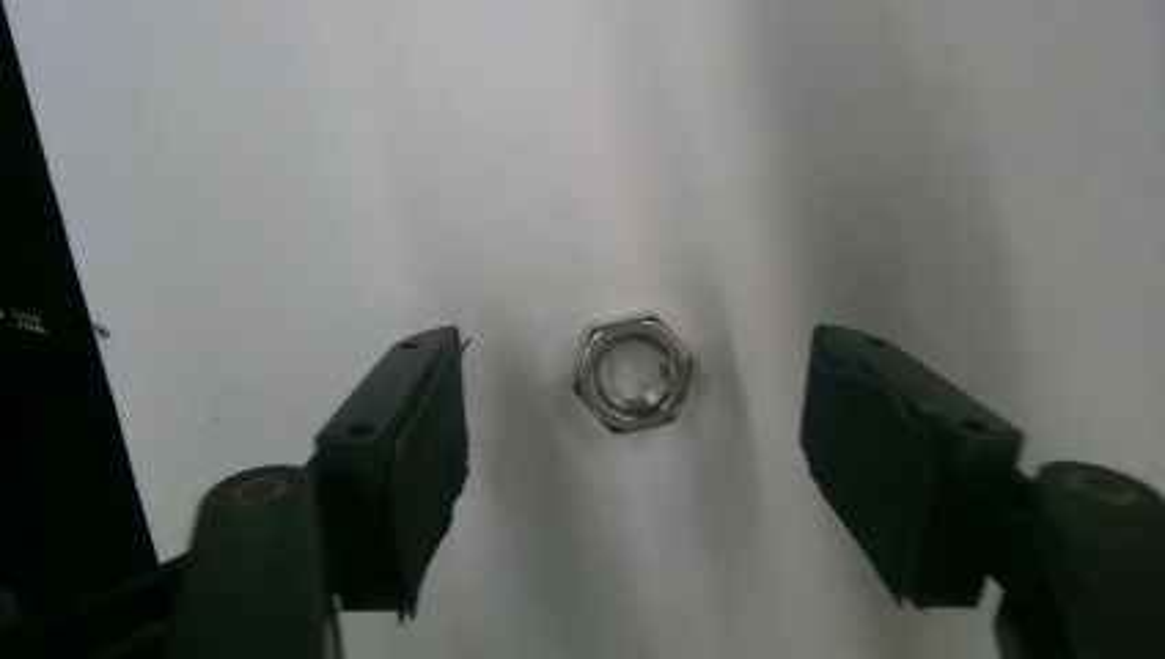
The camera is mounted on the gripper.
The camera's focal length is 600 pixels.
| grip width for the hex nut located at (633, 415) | 2.4 centimeters |
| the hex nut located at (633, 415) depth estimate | 11.7 centimeters |
